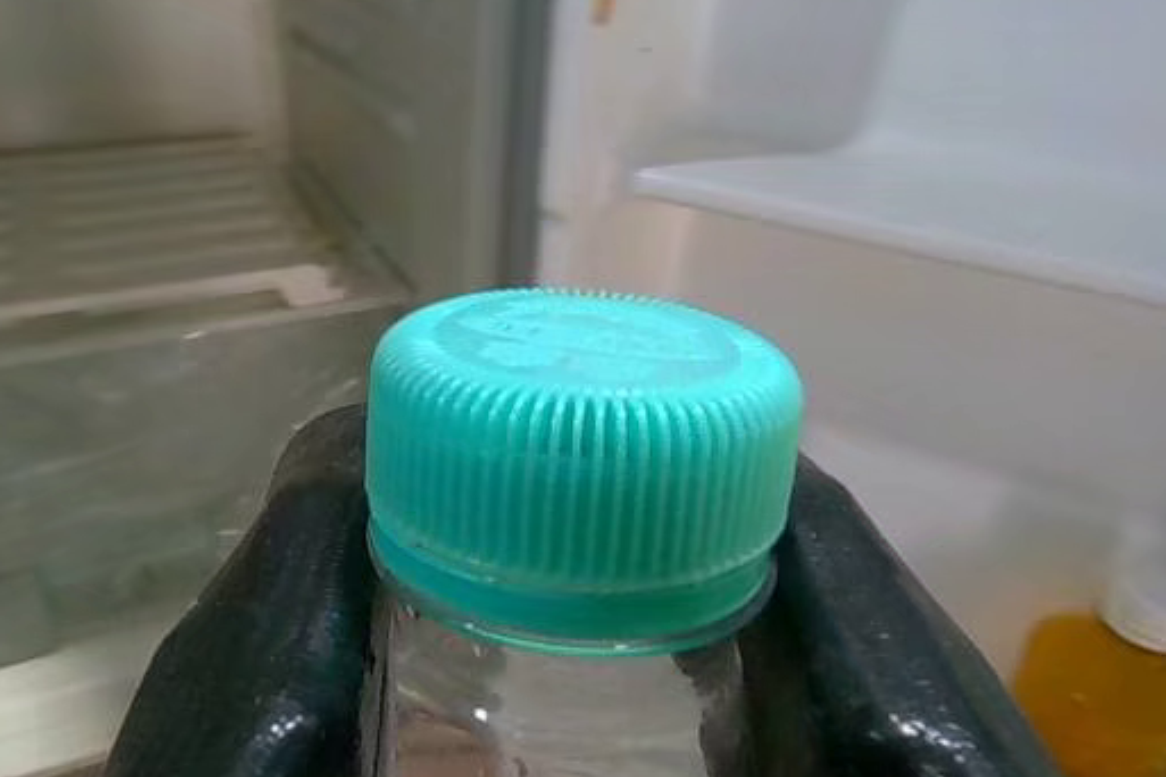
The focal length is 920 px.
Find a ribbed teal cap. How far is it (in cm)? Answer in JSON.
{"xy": [578, 469], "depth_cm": 5.9}
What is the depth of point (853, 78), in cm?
30.3
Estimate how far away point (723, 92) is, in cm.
32.0
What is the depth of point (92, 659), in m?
0.582
